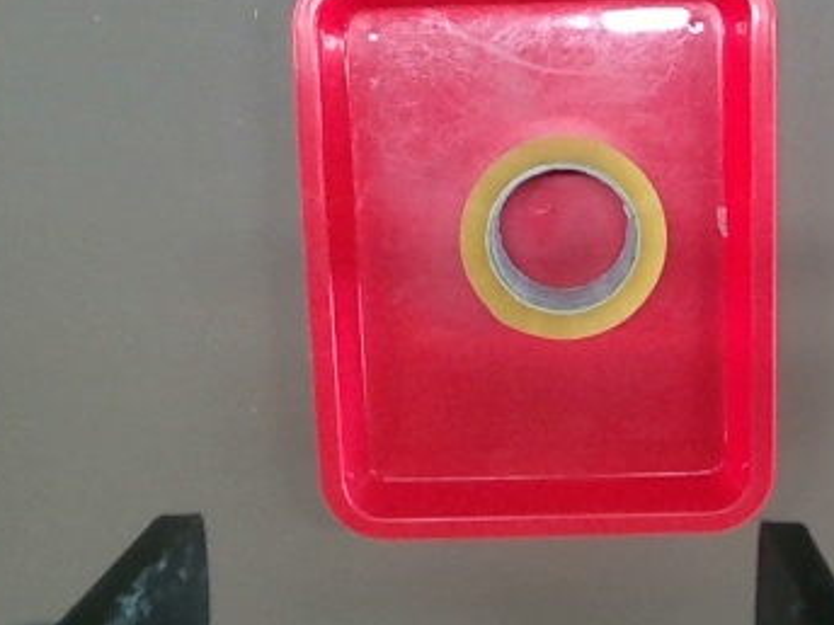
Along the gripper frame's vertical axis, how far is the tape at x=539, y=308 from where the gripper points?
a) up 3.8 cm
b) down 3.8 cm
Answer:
b) down 3.8 cm
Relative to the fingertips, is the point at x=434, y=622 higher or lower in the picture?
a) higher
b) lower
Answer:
b) lower
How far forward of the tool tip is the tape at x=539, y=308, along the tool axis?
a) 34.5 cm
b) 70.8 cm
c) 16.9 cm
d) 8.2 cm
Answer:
a) 34.5 cm
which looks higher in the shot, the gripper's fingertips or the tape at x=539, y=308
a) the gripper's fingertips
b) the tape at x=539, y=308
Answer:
b) the tape at x=539, y=308
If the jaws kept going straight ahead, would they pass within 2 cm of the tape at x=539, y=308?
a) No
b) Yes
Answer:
a) No
